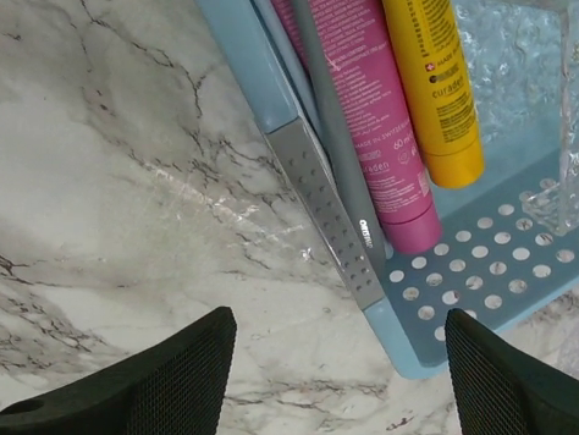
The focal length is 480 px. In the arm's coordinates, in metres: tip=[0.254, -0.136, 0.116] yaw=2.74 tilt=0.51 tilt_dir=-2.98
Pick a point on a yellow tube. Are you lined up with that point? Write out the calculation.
Yellow tube: pixel (420, 16)
Going straight down, the gripper lands at: (251, 183)
Gap right in the image ~ 0.065 m
Gap up in the image ~ 0.073 m
Image right, in the arm's axes = (cos(yaw), sin(yaw)) = (cos(2.74), sin(2.74)) = (-0.920, 0.391)
Image up, in the arm's axes = (-sin(yaw), cos(yaw)) = (-0.391, -0.920)
Move = gap right * image right + gap up * image up = 0.065 * (-0.920, 0.391) + 0.073 * (-0.391, -0.920) = (-0.088, -0.042) m
Goal = tip + move = (0.254, -0.136) + (-0.088, -0.042) = (0.166, -0.178) m
Length of the move = sqrt((-0.088)**2 + (-0.042)**2) = 0.098 m
Lined up (within 0.02 m)? 0.098 >= 0.02, so no
